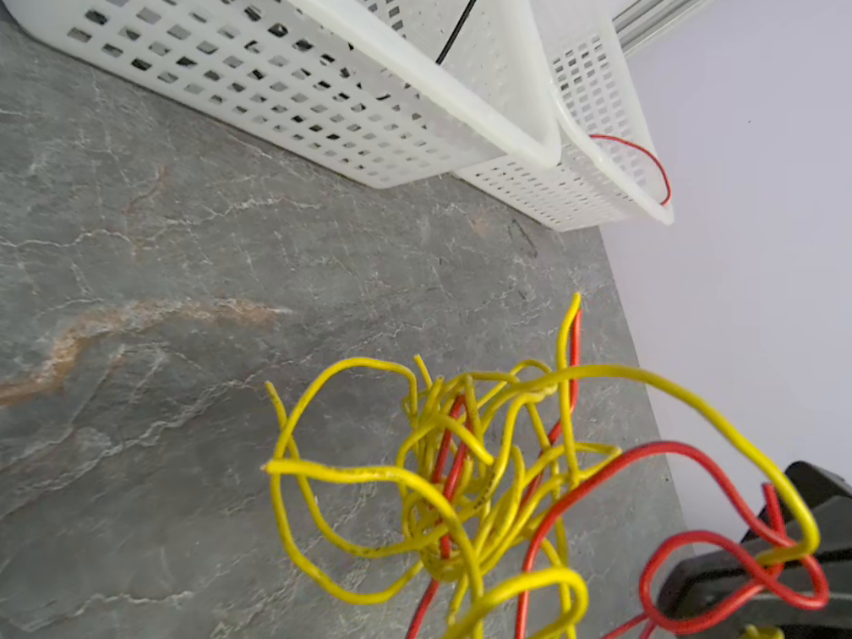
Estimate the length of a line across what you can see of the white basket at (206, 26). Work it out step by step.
Real span ~ 24.8 cm
Opposite edges: (23, 26), (534, 26)
Span in pixels = 534 - 23 = 511 px
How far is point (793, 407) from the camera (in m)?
0.632
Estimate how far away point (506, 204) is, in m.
0.486
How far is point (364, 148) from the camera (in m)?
0.284
